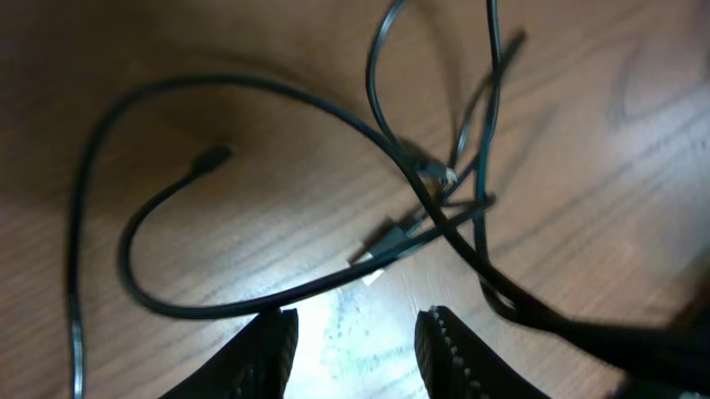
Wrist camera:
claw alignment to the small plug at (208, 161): 6.8 cm to the left; 1.6 cm up
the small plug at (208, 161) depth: 16.4 cm
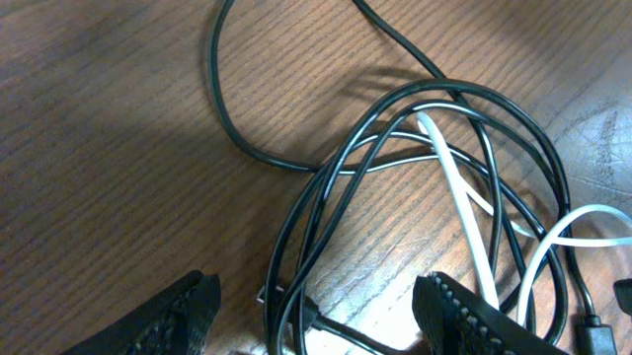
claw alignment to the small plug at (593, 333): 13.0 cm to the right; 5.9 cm down
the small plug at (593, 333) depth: 14.9 cm
